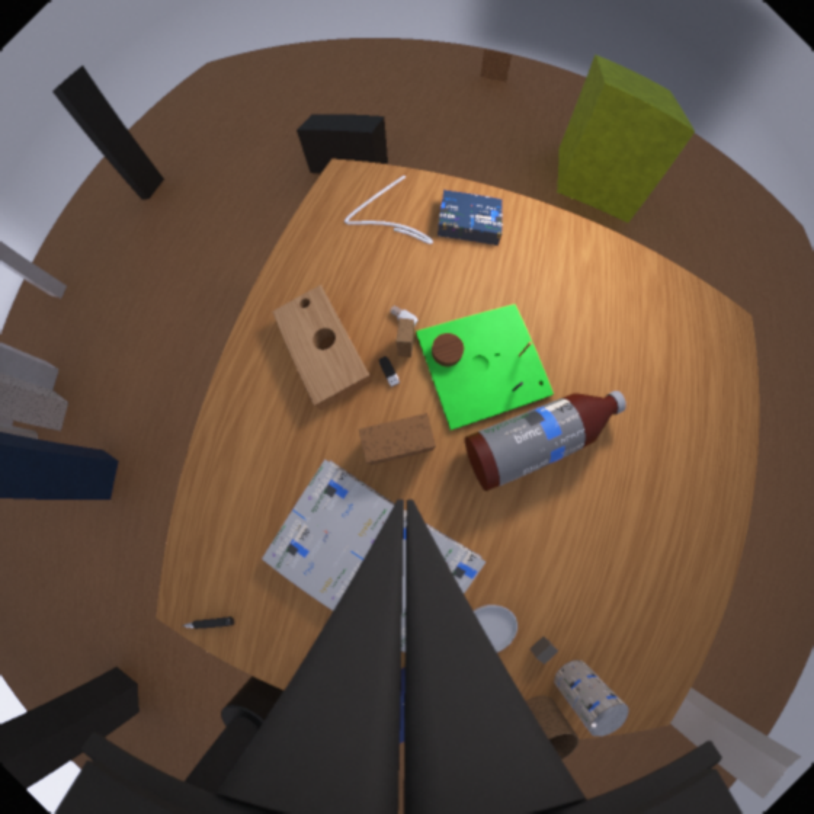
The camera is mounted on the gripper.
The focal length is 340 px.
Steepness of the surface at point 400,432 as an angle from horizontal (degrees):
0
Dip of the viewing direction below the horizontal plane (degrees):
79
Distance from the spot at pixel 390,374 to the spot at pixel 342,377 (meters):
0.06
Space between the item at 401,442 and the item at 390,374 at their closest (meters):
0.05
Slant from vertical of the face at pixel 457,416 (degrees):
89
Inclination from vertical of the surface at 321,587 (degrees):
90
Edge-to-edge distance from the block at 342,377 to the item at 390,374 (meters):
0.02
